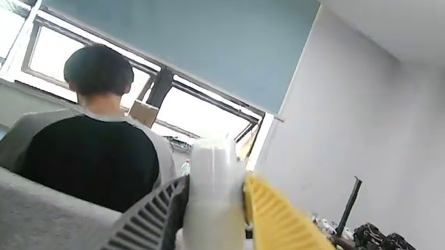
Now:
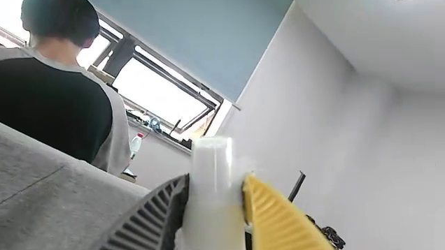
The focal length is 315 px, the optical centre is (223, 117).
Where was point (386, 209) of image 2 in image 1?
out of view
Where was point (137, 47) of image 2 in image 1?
[175, 76]
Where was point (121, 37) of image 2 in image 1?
[159, 69]
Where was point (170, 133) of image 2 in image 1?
hidden
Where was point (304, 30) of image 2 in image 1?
[338, 30]
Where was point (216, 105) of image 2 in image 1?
[258, 119]
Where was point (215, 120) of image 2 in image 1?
[260, 134]
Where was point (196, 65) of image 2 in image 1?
[232, 85]
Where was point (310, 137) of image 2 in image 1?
[361, 138]
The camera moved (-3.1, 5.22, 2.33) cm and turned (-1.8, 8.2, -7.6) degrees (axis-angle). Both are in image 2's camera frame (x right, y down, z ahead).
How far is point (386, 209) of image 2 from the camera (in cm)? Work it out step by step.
Same point in image 1: out of view, so can't triangulate
Depth by eye ≈ 261.9 cm
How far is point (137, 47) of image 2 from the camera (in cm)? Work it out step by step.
Same point in image 1: (175, 76)
Lens distortion: small
With the camera's turn undone = (175, 76) rotated by (1.8, -8.2, 7.6) degrees = (134, 55)
Disparity in y = 55 - 47 = 8 px, too small to triangulate
Depth by eye ≈ 227.5 cm
